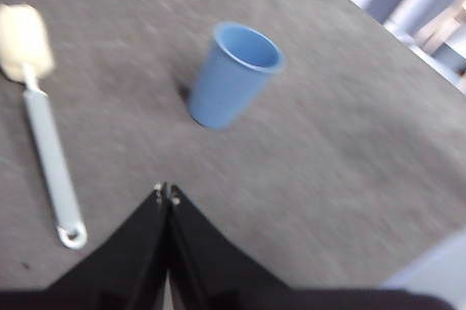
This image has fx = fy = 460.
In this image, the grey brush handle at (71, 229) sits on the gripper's left.
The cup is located 388 mm from the end effector's fingertips.
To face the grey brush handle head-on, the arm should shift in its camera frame down.
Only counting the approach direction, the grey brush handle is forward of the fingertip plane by 202 mm.
